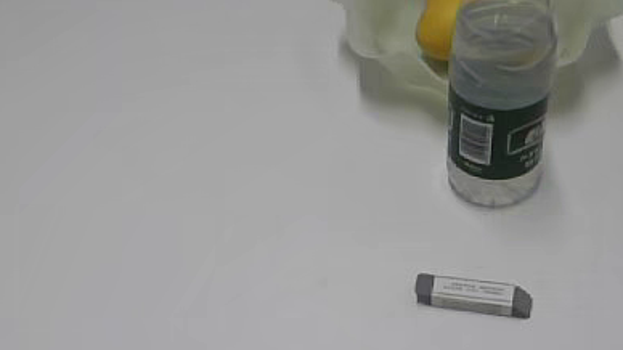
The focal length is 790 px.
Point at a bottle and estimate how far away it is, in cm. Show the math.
Position in the image: (503, 42)
Edge pixels: (452, 52), (554, 60)
Span in pixels = sqrt((554 - 452)^2 + (60 - 52)^2) = 102 px
True span: about 5.5 cm
Depth = focal length * true span / span in pixels = 790 * 5.5 / 102 = 42.6 cm
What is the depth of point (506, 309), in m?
0.435
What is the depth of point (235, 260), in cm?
46.2
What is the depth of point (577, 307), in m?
0.439
